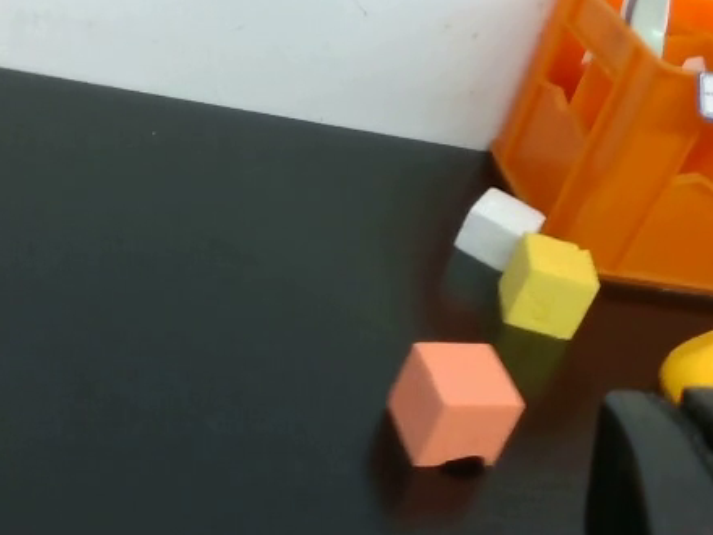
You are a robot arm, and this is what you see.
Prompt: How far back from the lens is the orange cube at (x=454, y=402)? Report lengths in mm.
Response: 387 mm.

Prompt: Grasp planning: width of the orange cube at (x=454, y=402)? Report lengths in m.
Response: 0.059 m.

